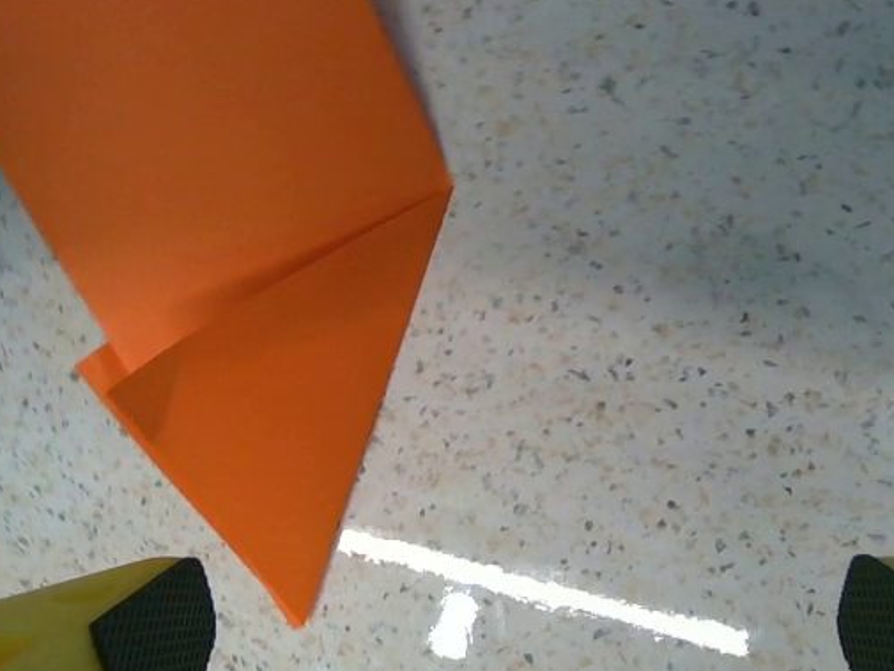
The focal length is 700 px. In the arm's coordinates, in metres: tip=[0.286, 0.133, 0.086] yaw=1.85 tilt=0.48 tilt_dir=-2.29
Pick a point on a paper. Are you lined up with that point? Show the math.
Paper: pixel (177, 75)
Spot straight below the gripper: (614, 457)
Offset right in the picture ≈ -0.095 m
Offset up in the picture ≈ 0.092 m
Picture right, in the arm's axes = (cos(yaw), sin(yaw)) = (cos(1.85), sin(1.85)) = (-0.276, 0.961)
Picture up, in the arm's axes = (-sin(yaw), cos(yaw)) = (-0.961, -0.276)
Move = offset right * picture right + offset up * picture up = -0.095 * (-0.276, 0.961) + 0.092 * (-0.961, -0.276) = (-0.062, -0.117) m
New position = tip + move = (0.286, 0.133) + (-0.062, -0.117) = (0.224, 0.016) m
Length of the move = sqrt((-0.062)^2 + (-0.117)^2) = 0.132 m
Lined up (within 0.02 m)? 0.132 >= 0.02, so no
